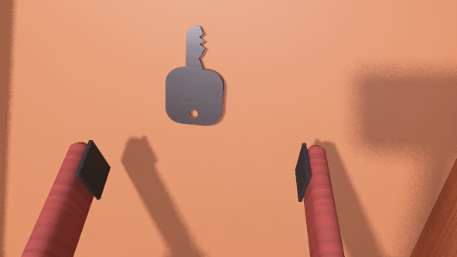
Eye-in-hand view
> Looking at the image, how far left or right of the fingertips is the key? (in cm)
left by 0.4
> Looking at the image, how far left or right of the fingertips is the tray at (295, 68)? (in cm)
right by 4.0
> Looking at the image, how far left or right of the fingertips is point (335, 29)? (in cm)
right by 5.5
